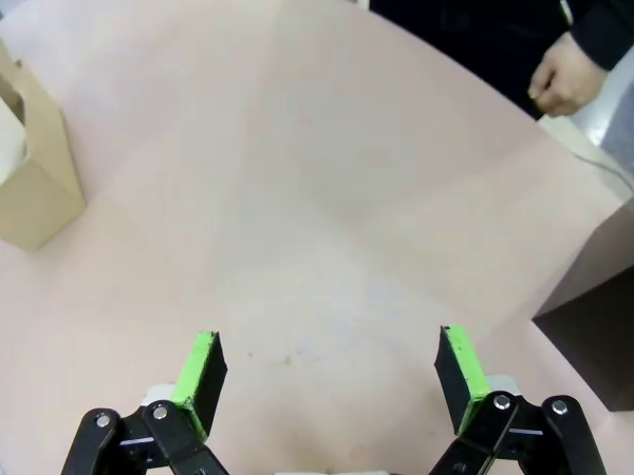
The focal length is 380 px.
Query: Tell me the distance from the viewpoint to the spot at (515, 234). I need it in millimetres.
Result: 274 mm
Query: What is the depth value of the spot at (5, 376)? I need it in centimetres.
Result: 25.6 cm
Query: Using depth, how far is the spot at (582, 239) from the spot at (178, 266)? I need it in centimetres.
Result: 33.1 cm
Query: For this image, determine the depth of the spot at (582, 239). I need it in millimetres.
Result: 268 mm
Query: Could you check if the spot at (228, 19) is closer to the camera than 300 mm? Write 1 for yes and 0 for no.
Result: 0
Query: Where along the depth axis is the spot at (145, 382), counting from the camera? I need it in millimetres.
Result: 252 mm
